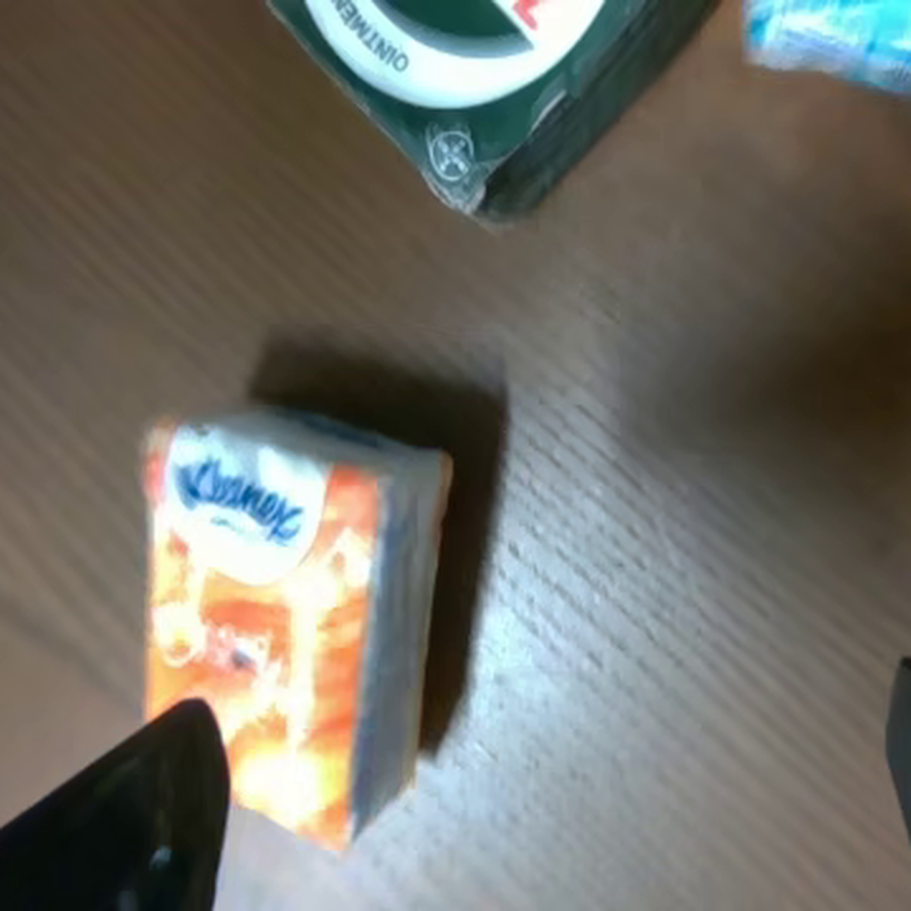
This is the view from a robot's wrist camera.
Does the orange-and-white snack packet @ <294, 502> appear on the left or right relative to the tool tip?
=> Left.
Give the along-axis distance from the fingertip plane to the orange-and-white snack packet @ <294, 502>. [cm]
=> 5 centimetres.
